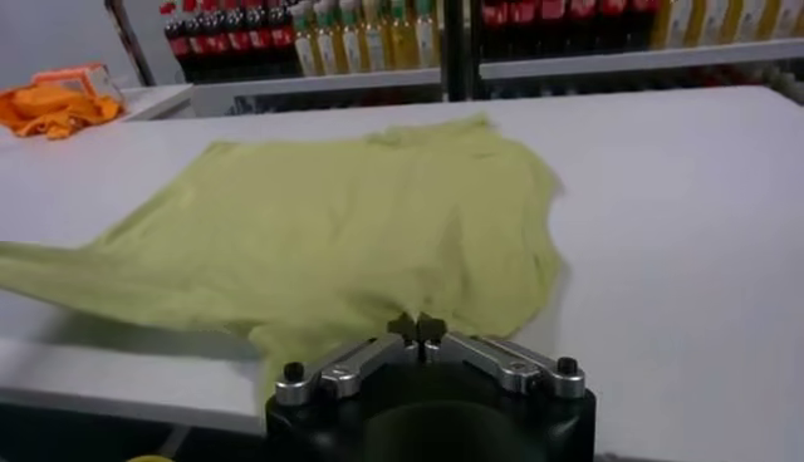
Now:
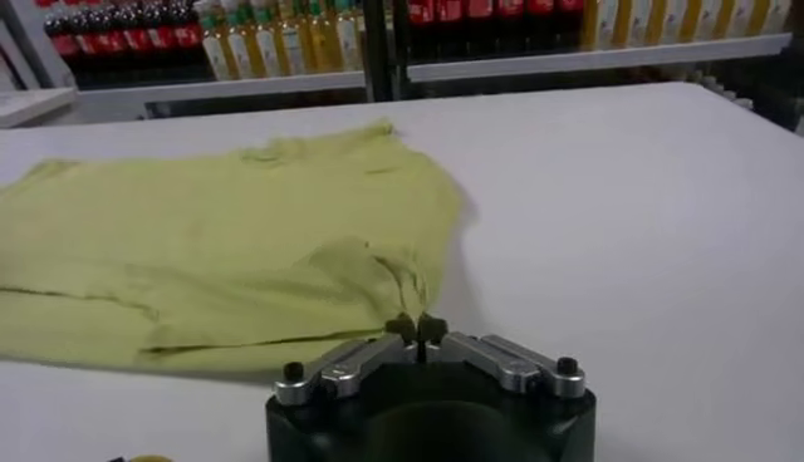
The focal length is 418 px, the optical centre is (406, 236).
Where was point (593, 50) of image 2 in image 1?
[664, 49]
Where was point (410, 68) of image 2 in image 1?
[482, 66]
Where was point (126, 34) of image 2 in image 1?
[230, 36]
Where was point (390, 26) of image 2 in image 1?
[467, 26]
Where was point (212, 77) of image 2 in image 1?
[300, 73]
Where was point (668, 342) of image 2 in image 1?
[720, 295]
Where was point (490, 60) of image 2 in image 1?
[560, 59]
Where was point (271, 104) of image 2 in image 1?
[349, 98]
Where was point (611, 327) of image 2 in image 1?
[674, 283]
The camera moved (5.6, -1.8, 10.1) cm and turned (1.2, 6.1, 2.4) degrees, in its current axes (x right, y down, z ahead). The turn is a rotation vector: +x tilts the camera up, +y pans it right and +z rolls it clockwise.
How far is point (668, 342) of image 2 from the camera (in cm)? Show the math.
Same point in image 1: (720, 295)
Lens distortion: small
Without the rotation = (720, 295) rotated by (-1.2, -6.1, -2.4) degrees = (658, 288)
Parallax in y = 288 - 342 = -54 px
Pixels from centre = 288 - 236 = 52 px
Depth = (focal length * move down - pixels from centre * move ahead) / parallax = (418 * (-1.8) - 52 * 10.1) / (-54) = (-752.4 - 525.2) / (-54) = -1277.6 / (-54) = 23.7 cm
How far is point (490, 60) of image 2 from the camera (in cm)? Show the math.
Same point in image 1: (560, 59)
Lens distortion: small
Without the rotation = (560, 59) rotated by (-1.2, -6.1, -2.4) degrees = (503, 69)
Parallax in x = 503 - 490 = 13 px
Pixels from centre = 503 - 406 = 97 px
Depth = (focal length * move right - pixels from centre * move ahead) / parallax = (418 * 5.6 - 97 * 10.1) / 13 = (2340.8 - 979.7) / 13 = 1361.1 / 13 = 104.7 cm
